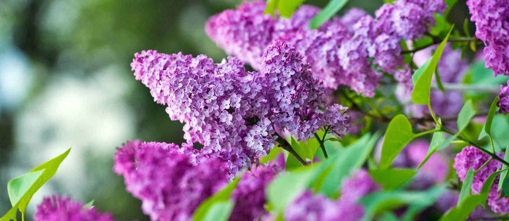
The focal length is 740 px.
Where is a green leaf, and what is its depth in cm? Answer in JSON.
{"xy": [428, 75], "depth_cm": 72.9}
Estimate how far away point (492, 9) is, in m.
0.834
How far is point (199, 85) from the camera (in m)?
0.767
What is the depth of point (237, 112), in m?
0.764
